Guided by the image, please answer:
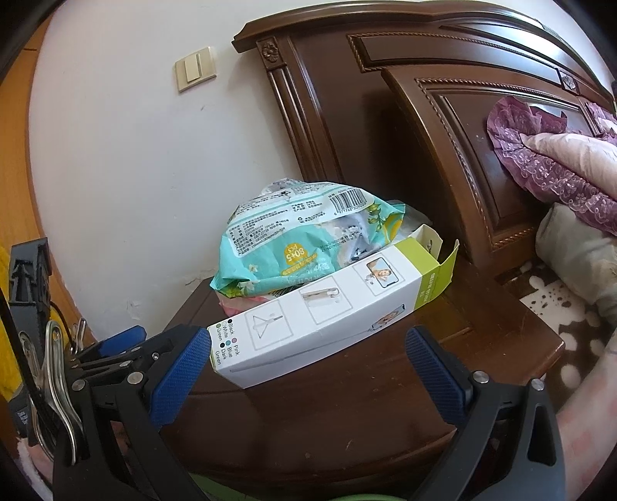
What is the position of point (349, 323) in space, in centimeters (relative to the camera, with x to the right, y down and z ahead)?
(2.9, 4.7, 16.3)

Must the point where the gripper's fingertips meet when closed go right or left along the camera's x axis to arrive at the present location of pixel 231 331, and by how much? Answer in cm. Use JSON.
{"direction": "left", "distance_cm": 5.8}

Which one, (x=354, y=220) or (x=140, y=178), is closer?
(x=354, y=220)

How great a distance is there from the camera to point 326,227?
0.764 ft

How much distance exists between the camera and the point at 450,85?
24.8cm

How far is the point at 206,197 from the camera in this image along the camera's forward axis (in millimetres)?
434

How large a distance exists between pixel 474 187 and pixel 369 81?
265 mm

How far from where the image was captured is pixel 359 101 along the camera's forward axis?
34.5 cm

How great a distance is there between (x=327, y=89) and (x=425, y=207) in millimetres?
262

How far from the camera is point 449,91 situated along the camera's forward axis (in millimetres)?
249

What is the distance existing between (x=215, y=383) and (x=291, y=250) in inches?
5.94

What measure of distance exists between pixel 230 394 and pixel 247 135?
0.417 m

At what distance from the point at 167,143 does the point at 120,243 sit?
0.926 feet

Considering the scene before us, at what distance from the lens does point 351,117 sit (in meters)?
0.357

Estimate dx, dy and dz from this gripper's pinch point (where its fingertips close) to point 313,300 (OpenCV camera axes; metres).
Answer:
(0.002, -0.006, 0.039)

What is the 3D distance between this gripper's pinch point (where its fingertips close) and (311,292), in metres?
0.045

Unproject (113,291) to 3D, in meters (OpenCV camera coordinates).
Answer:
(-0.563, 0.095, 0.504)

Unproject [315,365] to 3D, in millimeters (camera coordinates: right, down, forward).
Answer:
(5, 89, 182)

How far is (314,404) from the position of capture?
5.74 inches

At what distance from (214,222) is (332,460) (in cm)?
45.2

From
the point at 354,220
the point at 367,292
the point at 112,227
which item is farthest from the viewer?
the point at 112,227

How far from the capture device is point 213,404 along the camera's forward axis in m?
0.164

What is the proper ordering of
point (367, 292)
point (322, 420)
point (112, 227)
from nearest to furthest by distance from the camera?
point (322, 420), point (367, 292), point (112, 227)

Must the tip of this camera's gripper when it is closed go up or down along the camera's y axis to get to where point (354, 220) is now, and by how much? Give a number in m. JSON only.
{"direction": "up", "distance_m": 0.076}

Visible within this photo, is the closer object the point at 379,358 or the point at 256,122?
the point at 379,358

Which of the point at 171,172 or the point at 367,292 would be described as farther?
the point at 171,172

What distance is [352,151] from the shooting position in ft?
1.252
